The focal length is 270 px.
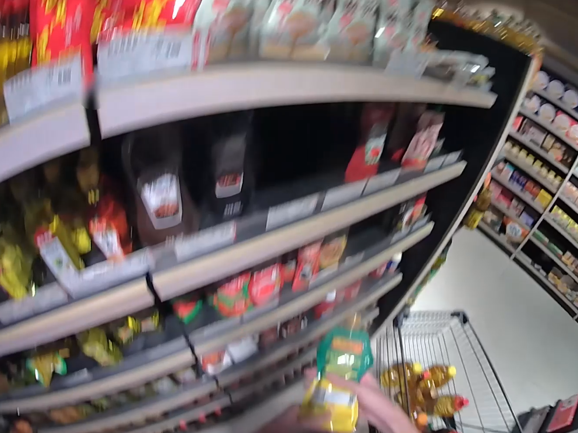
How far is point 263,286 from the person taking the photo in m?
0.589

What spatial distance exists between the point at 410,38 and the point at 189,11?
474 millimetres

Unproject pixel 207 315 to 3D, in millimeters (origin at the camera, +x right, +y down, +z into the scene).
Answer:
(-198, 231, 585)

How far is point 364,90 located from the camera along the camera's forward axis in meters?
0.304

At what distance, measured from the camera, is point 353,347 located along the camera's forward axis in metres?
0.405

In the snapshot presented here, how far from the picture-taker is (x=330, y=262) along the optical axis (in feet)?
2.354

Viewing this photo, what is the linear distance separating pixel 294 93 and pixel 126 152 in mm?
198

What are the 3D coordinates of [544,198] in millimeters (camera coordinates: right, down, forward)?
(2766, -177, 1938)

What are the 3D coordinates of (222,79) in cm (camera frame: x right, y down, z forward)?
(-6.9, -12.9, 22.9)

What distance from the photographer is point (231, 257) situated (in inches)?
14.98

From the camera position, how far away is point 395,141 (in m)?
0.620

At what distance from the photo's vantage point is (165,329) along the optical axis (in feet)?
1.794

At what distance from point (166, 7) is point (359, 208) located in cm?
47.5

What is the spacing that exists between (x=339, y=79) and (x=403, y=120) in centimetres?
39.0

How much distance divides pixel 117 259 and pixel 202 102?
229 mm

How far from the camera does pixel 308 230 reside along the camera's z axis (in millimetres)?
464

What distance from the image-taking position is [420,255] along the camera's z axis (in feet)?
3.427
